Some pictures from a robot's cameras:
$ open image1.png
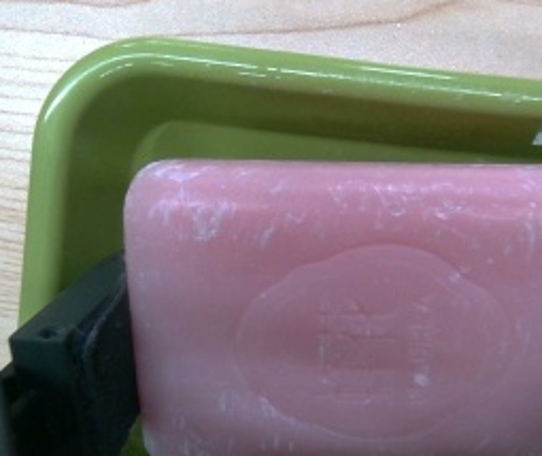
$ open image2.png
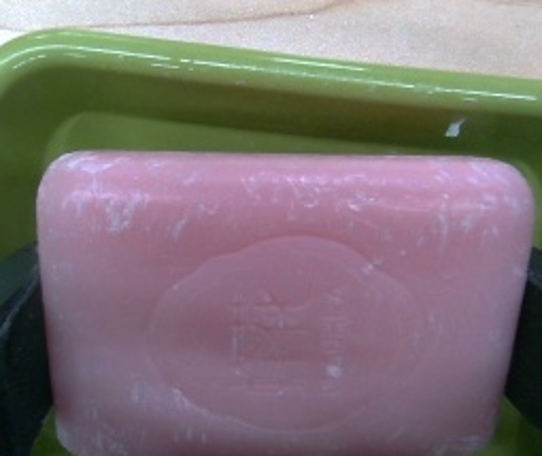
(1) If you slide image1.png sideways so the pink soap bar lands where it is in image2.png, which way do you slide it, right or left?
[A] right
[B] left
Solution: [B] left
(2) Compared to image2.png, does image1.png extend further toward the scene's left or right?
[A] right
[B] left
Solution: [B] left
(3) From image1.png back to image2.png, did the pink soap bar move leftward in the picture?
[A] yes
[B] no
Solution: [A] yes
